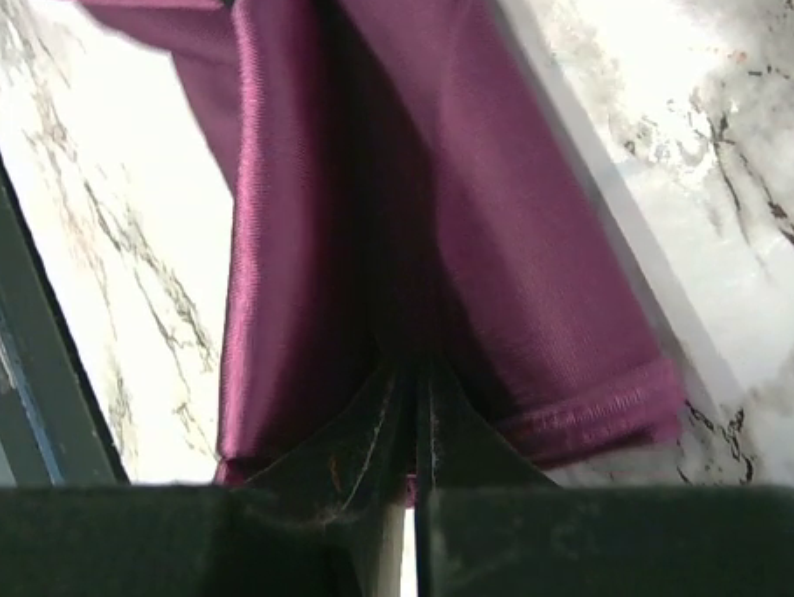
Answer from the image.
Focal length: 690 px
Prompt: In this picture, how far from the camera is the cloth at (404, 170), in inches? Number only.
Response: 5

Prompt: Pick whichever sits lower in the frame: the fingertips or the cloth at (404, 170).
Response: the fingertips

